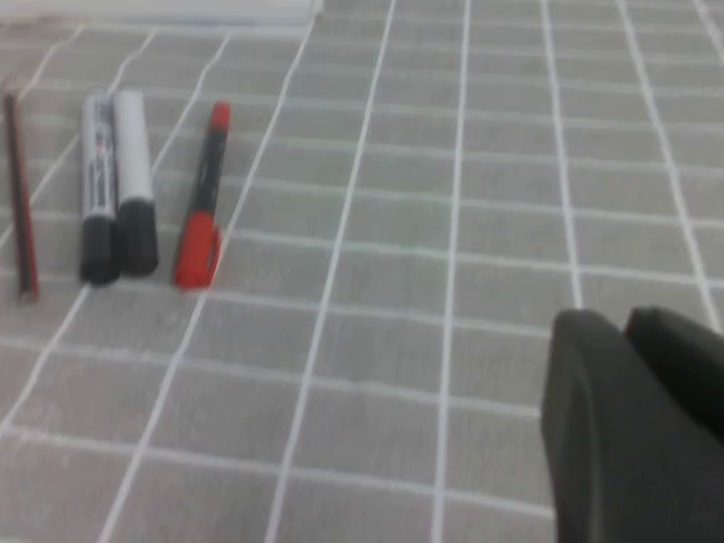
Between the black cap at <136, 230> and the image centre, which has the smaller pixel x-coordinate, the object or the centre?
the object
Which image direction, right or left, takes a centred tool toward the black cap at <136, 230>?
left
